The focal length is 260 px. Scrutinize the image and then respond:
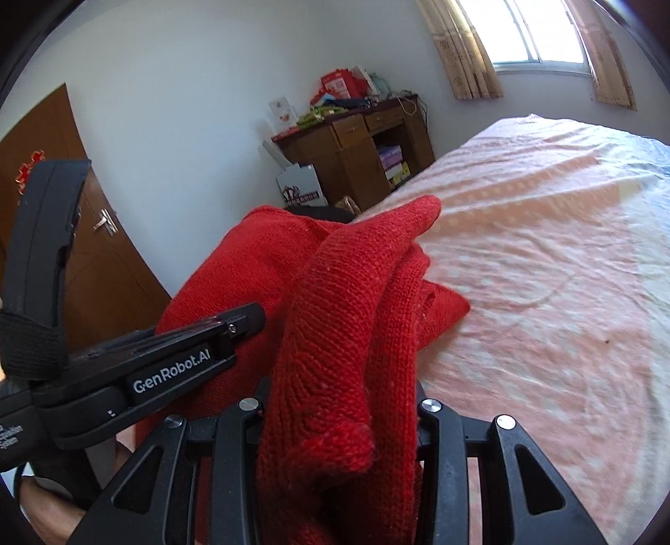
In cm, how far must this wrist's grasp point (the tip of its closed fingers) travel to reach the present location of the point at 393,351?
5.2

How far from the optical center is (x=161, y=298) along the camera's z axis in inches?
47.60

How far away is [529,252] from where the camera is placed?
0.567 ft

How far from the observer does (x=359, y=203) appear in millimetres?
1529

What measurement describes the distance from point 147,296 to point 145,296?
1.4 cm

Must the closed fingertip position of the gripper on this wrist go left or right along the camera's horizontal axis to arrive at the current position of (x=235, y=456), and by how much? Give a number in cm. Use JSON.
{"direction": "left", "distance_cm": 2.9}

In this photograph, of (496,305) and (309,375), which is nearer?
(309,375)

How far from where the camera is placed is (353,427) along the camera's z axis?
0.060 meters

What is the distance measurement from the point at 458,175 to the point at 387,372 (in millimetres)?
382

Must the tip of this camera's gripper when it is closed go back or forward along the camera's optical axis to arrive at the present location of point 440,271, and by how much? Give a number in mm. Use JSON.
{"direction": "forward", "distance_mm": 70}

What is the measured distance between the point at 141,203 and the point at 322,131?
3.799ft

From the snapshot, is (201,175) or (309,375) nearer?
(309,375)

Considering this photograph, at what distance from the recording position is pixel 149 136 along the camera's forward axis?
3.398 feet

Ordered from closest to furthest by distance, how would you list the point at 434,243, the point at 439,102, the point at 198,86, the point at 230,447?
the point at 230,447, the point at 434,243, the point at 198,86, the point at 439,102

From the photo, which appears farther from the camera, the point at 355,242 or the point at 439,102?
the point at 439,102

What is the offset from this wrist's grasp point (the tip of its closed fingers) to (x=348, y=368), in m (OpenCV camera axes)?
(0.002, -0.013, -0.058)

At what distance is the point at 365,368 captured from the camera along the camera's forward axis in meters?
0.081

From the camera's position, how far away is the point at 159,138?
108.5 centimetres

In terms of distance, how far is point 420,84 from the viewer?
61.54 inches

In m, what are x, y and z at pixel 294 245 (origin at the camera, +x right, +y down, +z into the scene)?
(-0.031, -0.030, 0.180)

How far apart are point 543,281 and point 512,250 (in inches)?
1.74

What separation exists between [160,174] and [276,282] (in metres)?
1.594

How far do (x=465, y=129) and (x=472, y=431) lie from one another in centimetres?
226.4

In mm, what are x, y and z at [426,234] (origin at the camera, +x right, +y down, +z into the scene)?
(89, -54, 244)

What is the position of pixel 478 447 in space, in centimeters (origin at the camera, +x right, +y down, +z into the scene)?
(4.5, 5.1, 6.2)

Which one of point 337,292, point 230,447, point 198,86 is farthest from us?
point 198,86

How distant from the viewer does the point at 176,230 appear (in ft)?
4.358
